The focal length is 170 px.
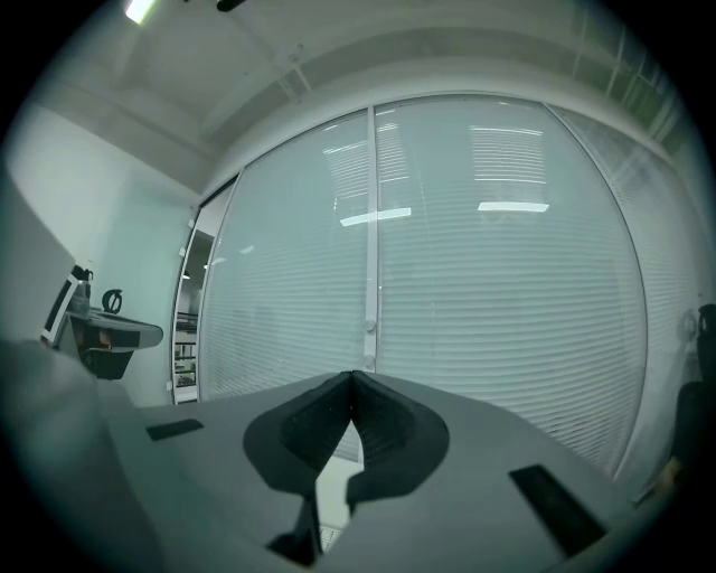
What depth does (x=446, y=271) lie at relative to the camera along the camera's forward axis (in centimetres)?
39.3

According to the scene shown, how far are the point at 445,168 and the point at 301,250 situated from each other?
0.552 metres

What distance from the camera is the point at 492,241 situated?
1.192ft

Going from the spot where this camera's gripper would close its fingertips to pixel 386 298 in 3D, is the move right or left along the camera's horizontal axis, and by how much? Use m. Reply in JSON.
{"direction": "right", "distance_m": 0.079}

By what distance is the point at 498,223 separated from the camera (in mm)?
364

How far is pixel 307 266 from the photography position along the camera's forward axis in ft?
1.776

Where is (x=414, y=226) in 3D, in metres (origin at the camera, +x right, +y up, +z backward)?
(0.156, 0.164, -0.444)

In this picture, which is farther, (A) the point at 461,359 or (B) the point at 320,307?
(B) the point at 320,307

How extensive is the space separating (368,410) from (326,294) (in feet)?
1.390

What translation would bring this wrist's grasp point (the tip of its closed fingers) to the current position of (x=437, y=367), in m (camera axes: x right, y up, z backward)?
(0.194, -0.141, -0.248)

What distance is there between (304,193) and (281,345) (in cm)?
58.9

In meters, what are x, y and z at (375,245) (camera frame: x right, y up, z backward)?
(0.048, 0.114, -0.473)

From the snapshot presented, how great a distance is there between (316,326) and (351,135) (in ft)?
2.672

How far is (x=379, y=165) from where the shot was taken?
0.525 m

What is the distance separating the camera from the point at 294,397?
69 mm

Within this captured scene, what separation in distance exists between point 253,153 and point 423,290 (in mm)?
1322

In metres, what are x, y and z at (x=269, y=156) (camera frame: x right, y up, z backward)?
(-0.568, 0.822, -0.845)

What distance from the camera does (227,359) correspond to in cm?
61.3

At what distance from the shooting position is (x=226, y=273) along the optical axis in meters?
0.723

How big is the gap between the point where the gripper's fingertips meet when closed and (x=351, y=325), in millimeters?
348

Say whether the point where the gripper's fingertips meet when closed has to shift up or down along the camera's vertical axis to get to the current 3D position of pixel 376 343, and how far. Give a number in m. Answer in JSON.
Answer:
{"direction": "down", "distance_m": 0.093}

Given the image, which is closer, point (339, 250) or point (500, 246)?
point (500, 246)

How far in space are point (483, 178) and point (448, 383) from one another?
584mm

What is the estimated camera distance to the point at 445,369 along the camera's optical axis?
34.8cm

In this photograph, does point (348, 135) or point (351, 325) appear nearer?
point (351, 325)
